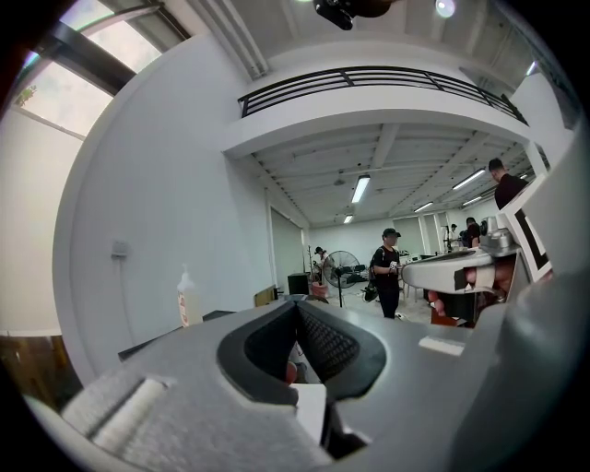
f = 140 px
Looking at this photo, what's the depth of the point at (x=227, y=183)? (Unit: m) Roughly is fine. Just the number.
1.4
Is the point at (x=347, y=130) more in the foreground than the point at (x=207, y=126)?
No
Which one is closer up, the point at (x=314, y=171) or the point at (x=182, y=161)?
point at (x=182, y=161)
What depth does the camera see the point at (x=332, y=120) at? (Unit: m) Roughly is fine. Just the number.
1.1
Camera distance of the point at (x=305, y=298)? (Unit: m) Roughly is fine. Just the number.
1.9
